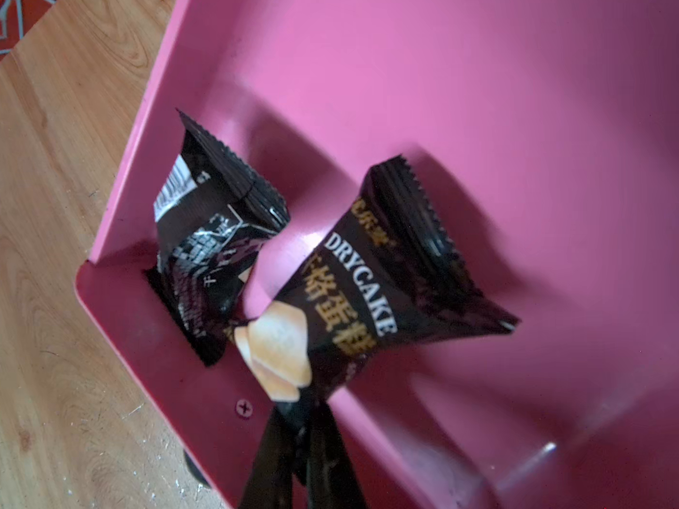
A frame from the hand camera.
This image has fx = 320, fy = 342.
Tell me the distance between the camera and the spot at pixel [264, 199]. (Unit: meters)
It's 0.094 metres away.
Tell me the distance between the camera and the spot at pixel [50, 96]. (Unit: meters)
It's 0.290 metres away.
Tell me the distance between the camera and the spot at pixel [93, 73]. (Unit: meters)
It's 0.286 metres away.
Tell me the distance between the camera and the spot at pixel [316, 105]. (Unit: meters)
It's 0.098 metres away.
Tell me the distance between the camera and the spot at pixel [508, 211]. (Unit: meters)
It's 0.085 metres away.
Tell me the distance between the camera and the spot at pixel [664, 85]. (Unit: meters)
It's 0.070 metres away.
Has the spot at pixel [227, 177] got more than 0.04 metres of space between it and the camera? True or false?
true
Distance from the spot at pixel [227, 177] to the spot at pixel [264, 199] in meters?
Roughly 0.013 metres.
